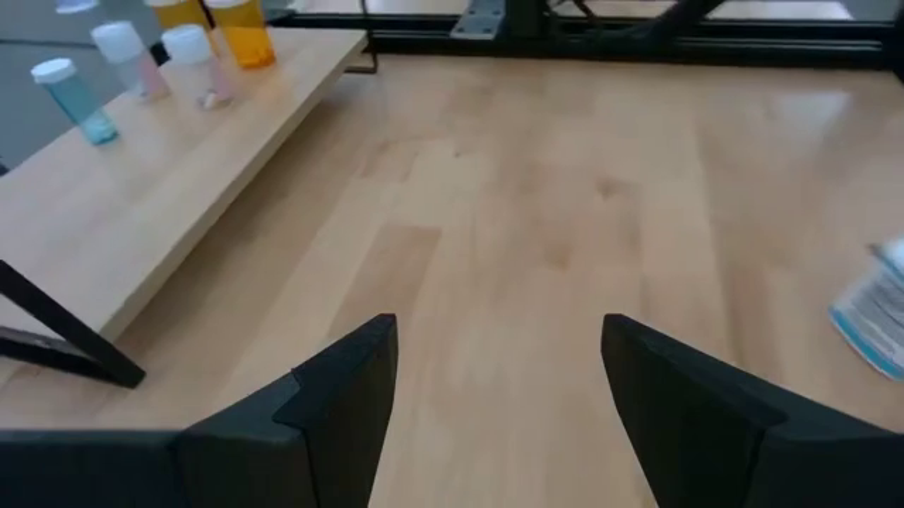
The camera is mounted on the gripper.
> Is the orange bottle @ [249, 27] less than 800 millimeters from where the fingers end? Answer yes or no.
yes
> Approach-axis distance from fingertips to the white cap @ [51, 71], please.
About 25.9 centimeters.
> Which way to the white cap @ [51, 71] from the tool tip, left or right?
The white cap @ [51, 71]? left.
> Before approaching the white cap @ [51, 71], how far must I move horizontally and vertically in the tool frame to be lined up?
The gripper should go 30.5 centimeters left and 7.2 centimeters up.
